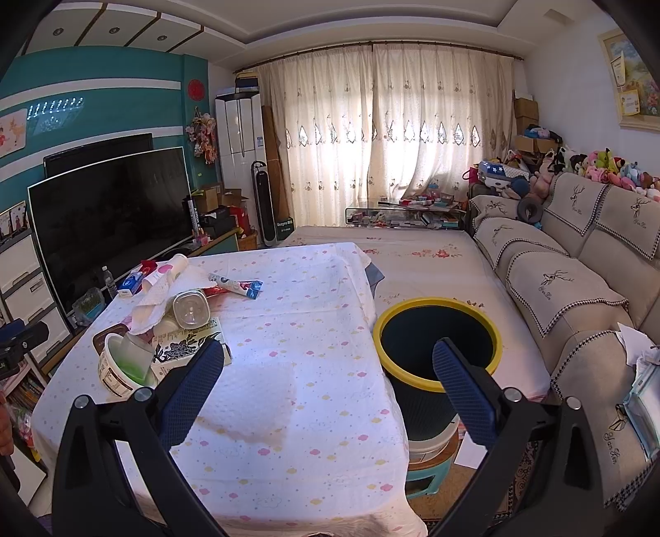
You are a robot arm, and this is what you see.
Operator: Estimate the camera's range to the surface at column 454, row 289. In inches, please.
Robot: I'd estimate 53.5 in.
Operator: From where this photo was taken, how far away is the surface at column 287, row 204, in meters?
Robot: I'd say 2.998 m.
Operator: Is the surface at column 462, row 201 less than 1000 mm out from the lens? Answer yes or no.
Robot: No.
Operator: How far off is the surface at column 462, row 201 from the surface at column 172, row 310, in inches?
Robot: Best guess: 111.8 in.
